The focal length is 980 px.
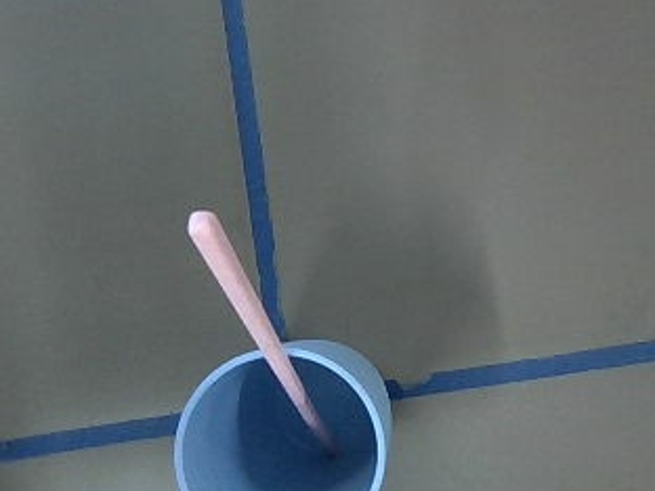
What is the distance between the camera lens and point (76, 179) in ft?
1.64

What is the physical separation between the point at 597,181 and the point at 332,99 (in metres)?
0.13

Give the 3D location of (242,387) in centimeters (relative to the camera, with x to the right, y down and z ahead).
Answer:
(-3.6, 6.1, 43.7)

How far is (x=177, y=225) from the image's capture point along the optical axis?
1.608ft

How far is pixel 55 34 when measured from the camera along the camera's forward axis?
1.634ft

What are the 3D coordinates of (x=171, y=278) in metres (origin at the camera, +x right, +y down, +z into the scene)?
(-0.075, 0.015, 0.492)

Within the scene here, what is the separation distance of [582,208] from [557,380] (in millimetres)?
83

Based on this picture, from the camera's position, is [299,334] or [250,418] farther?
[299,334]

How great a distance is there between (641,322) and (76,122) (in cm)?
29.1

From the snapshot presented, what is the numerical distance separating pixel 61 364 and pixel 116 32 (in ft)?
0.54

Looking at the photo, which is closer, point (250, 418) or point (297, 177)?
point (250, 418)

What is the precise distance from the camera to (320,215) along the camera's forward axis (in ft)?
1.57

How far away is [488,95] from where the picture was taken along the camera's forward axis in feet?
1.51

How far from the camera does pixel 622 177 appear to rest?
45.1 centimetres

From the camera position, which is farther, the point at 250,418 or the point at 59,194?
the point at 59,194

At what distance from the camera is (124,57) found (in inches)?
19.38

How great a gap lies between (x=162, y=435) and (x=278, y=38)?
0.656 feet

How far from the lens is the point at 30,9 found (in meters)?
0.50

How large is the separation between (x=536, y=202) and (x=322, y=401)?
0.14 meters

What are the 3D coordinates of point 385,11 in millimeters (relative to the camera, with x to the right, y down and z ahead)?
(27, -114, 469)

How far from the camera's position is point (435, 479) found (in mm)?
472
